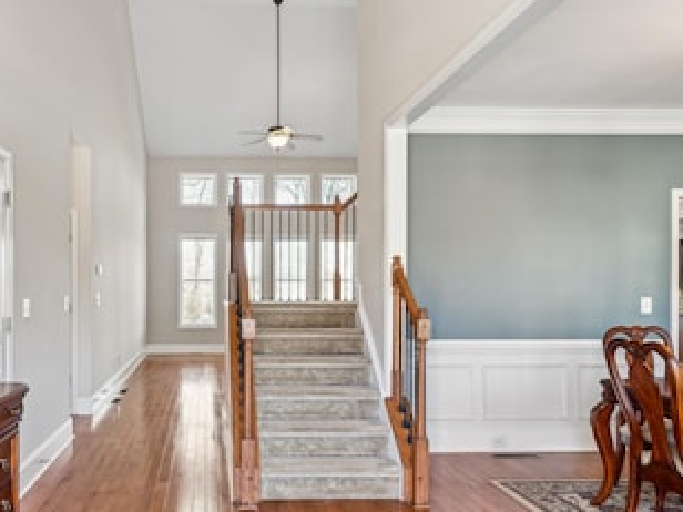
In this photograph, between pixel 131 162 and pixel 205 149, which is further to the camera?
pixel 205 149

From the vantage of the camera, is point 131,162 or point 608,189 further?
point 131,162

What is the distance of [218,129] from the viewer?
11.3 meters

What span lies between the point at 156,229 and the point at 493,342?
7.90m

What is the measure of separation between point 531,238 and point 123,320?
5.61 m

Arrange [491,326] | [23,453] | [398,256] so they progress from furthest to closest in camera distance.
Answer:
[491,326] > [398,256] > [23,453]

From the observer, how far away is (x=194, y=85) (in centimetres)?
1032

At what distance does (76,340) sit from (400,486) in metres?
3.47

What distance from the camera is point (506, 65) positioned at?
4556 millimetres

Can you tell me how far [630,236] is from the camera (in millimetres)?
5698

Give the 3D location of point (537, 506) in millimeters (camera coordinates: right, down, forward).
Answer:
(1151, 1525, 4072)

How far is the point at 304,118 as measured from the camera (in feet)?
37.0

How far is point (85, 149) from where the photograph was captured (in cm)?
615

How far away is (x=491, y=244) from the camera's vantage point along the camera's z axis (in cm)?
550

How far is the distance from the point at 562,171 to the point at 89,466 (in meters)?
4.37

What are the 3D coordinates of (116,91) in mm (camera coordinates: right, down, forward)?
(-2855, -2060, 7893)

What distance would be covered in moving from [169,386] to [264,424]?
4074 millimetres

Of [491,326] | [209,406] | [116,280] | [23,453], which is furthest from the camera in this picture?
[116,280]

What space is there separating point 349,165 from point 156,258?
4019mm

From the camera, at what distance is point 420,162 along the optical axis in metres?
5.46

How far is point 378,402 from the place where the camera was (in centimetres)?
463

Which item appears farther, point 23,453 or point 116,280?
point 116,280

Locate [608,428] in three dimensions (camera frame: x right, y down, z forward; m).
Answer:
(1.58, 1.06, 4.19)
